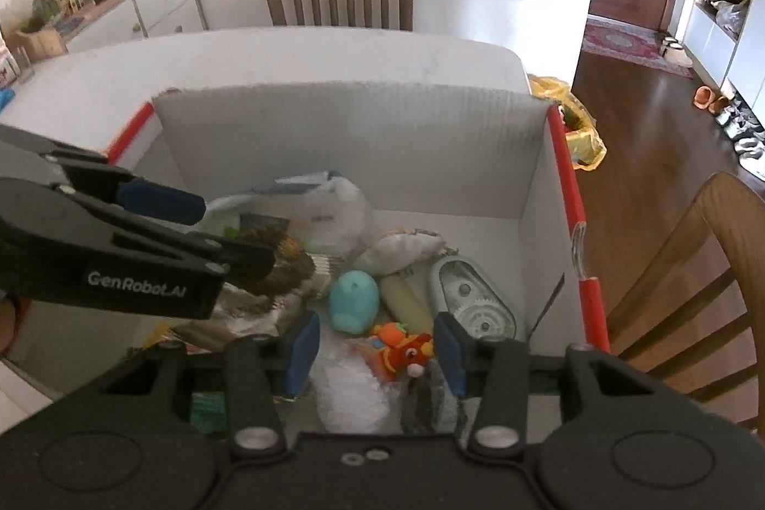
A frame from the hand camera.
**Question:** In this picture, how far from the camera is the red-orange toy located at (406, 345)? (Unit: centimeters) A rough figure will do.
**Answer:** roughly 21 centimeters

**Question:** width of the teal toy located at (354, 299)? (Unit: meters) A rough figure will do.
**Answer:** roughly 0.03 meters

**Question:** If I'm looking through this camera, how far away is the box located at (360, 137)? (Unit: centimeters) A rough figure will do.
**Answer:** roughly 26 centimeters

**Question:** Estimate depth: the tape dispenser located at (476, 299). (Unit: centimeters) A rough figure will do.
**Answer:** roughly 24 centimeters

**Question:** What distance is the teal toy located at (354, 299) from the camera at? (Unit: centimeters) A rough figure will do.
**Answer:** roughly 24 centimeters

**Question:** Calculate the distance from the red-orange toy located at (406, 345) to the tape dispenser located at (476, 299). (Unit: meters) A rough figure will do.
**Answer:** roughly 0.06 meters

